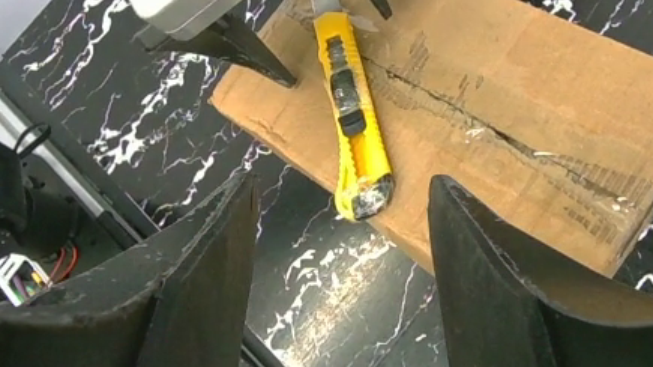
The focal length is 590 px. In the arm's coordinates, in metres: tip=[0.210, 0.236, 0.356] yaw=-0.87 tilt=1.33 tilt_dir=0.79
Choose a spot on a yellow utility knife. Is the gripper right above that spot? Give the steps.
Yellow utility knife: pixel (364, 188)
Going straight down, the gripper lands at: (496, 317)
Error right in the picture: about -0.042 m
Error up in the picture: about 0.049 m
Picture right, in the arm's axes = (cos(yaw), sin(yaw)) = (cos(-0.87), sin(-0.87)) = (0.645, -0.764)
Picture up, in the arm's axes = (-sin(yaw), cos(yaw)) = (0.764, 0.645)
Move = error right * picture right + error up * picture up = -0.042 * (0.645, -0.764) + 0.049 * (0.764, 0.645) = (0.010, 0.064) m
Target = tip + move = (0.210, 0.236) + (0.010, 0.064) = (0.220, 0.300) m
Distance to move = sqrt(0.010^2 + 0.064^2) = 0.065 m
Lined up (within 0.02 m)? 0.065 >= 0.02, so no
